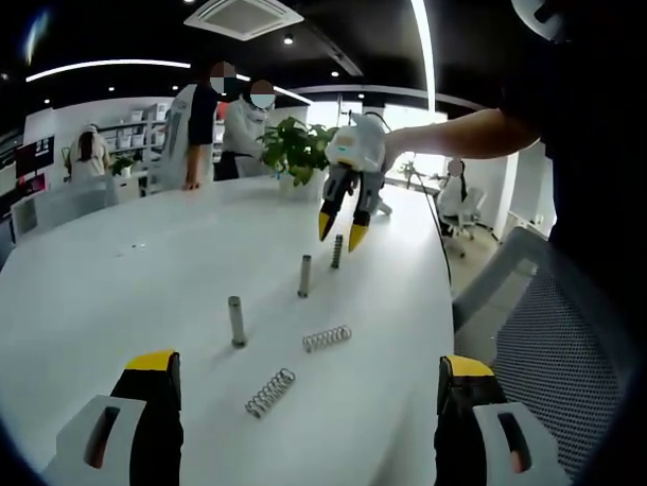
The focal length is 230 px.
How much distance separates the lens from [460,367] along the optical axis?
0.256ft

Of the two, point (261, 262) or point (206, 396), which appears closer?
point (206, 396)

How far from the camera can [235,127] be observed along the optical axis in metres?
1.21

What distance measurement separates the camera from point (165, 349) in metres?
0.17

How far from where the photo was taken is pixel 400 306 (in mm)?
292

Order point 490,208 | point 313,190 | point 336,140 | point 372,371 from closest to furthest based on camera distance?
point 372,371 < point 336,140 < point 313,190 < point 490,208

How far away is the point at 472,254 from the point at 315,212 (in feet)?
9.93

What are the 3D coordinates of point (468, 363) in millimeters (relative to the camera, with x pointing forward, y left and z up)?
(80, -71, -57)

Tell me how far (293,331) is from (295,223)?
382 mm

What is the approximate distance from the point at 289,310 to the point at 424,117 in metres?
5.10

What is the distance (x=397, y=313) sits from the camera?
0.908 feet

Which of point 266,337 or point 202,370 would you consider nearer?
point 202,370

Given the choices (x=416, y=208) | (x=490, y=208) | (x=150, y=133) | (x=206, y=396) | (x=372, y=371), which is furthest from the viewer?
(x=490, y=208)

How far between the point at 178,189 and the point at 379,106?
15.488ft

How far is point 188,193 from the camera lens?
2.868 ft

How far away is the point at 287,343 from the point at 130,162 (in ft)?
11.41

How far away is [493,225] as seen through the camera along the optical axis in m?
3.91

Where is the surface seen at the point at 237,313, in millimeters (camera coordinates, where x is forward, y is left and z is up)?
(182, 77, -63)

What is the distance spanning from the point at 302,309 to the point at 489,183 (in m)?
5.19

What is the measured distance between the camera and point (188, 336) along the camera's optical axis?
19.4 cm

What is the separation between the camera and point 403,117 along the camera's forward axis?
4.10 metres

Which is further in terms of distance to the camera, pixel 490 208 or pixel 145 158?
pixel 490 208

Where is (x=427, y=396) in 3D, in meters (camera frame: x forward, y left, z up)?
(0.158, -0.101, -0.142)
